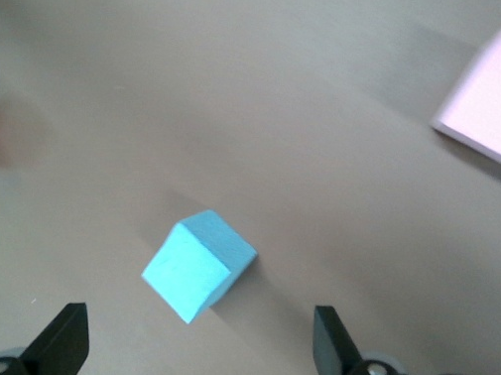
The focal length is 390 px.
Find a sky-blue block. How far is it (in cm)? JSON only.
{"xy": [203, 254], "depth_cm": 30.0}
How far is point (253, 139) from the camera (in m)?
0.338
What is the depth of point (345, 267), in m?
0.315
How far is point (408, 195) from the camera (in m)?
0.292
